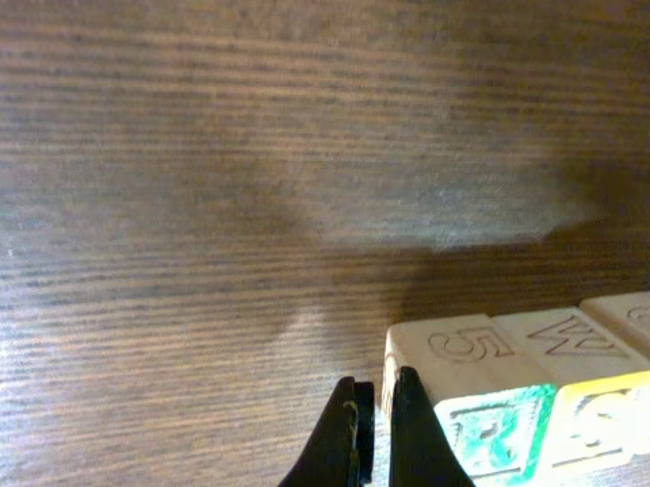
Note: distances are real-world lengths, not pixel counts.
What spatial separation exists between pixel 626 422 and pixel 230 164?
0.374ft

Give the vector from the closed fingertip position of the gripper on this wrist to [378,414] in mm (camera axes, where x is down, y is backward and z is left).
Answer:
(16, -32, -7)

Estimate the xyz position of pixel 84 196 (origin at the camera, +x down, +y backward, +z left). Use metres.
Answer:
(-0.009, -0.092, 0.047)

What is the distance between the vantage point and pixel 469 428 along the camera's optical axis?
0.303 feet

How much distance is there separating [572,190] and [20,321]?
0.134 metres

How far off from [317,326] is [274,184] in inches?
1.50

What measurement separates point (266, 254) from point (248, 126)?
0.029 m

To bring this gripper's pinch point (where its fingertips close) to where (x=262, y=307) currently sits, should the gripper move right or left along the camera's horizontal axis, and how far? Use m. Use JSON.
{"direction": "left", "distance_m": 0.023}

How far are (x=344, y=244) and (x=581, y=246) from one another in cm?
6.9

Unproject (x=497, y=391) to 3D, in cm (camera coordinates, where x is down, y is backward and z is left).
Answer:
(3.2, -9.1, -3.7)

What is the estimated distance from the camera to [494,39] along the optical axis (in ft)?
0.308

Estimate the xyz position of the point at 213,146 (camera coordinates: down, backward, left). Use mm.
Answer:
(-20, -93, 23)

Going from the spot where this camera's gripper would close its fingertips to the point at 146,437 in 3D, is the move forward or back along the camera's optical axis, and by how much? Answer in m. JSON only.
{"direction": "forward", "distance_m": 0.020}

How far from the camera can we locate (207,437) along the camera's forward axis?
11.8 centimetres

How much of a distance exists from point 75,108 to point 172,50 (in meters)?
0.021

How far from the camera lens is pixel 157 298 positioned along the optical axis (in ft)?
0.334

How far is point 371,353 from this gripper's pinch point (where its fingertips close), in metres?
0.024

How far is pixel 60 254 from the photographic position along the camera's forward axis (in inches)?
3.74

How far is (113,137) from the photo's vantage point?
0.089m

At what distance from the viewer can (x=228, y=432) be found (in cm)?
11.9

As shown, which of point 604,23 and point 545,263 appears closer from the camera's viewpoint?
point 604,23

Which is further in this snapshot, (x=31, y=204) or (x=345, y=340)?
(x=345, y=340)

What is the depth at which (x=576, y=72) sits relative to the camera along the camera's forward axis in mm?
100

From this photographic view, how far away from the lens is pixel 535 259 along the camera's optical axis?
11.7 cm

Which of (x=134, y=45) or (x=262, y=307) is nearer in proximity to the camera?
(x=134, y=45)
